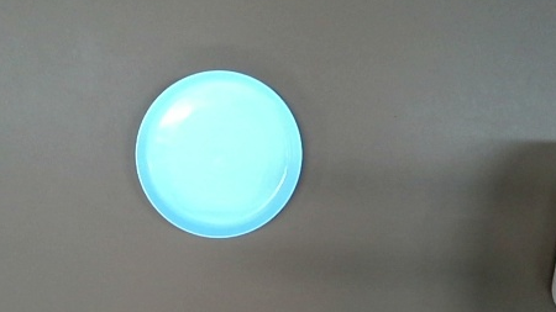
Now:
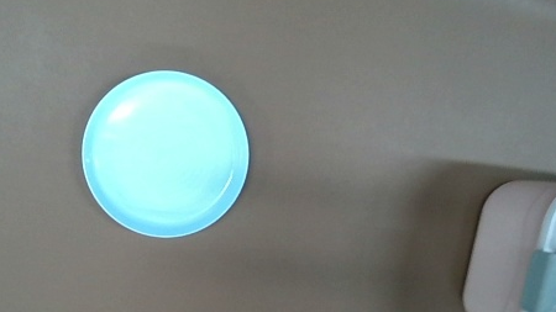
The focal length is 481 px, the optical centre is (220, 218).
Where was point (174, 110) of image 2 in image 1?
[224, 109]
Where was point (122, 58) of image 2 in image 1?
[170, 62]
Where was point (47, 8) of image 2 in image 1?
[96, 20]
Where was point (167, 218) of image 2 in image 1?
[222, 219]
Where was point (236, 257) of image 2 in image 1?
[295, 255]
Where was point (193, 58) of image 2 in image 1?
[240, 55]
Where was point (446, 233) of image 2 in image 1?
[528, 221]
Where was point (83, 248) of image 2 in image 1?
[142, 251]
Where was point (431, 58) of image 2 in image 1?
[500, 30]
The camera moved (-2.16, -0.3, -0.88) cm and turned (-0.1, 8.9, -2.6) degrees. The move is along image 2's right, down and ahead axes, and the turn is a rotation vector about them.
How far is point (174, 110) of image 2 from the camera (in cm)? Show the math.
In image 1: (224, 109)
Lens distortion: small
Corrected for the turn = (224, 109) rotated by (0.1, -8.9, 2.6) degrees = (154, 106)
Parallax in x = 154 - 174 = -20 px
Pixels from centre = 154 - 220 = -66 px
Depth = (focal length * move right - pixels from centre * move ahead) / parallax = (481 * (-2.16) - (-66) * (-0.88)) / (-20) = (-1038.96 - 58.08) / (-20) = -1097.04 / (-20) = 54.9 cm
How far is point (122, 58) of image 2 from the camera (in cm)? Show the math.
In image 1: (170, 62)
Lens distortion: small
Corrected for the turn = (170, 62) rotated by (0.1, -8.9, 2.6) degrees = (100, 53)
Parallax in x = 100 - 122 = -22 px
Pixels from centre = 100 - 220 = -120 px
Depth = (focal length * move right - pixels from centre * move ahead) / parallax = (481 * (-2.16) - (-120) * (-0.88)) / (-22) = (-1038.96 - 105.6) / (-22) = -1144.56 / (-22) = 52.0 cm
